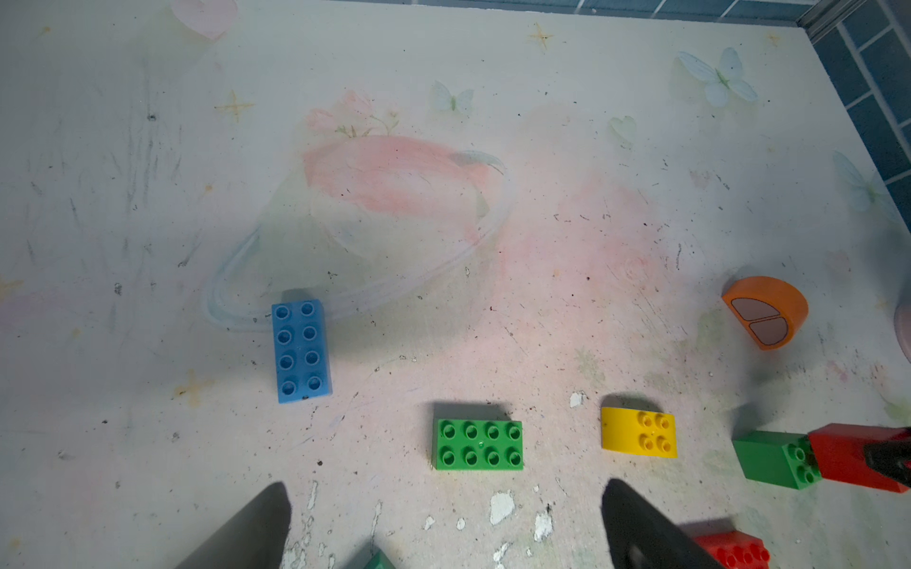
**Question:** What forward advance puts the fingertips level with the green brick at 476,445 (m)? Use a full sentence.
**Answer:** In the gripper's forward direction, the gap from the tips to the green brick at 476,445 measures 0.096 meters.

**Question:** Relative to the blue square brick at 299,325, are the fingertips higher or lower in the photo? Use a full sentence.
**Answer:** In the photo, the fingertips appear lower than the blue square brick at 299,325.

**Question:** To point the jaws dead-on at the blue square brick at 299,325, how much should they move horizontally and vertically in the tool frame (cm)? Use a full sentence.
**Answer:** In the end effector's frame, pointing the fingers straight at the blue square brick at 299,325 calls for a shift of 10.1 centimeters to the left and 2.3 centimeters down.

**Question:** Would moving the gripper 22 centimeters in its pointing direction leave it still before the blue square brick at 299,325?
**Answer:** No

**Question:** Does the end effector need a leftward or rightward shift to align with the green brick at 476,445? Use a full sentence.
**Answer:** The green brick at 476,445 is positioned to the gripper's right.

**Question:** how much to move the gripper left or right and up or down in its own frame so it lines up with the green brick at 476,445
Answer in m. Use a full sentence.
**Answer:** In the end effector's frame, pointing the fingers straight at the green brick at 476,445 calls for a shift of 0.021 meters to the right and 0.096 meters down.

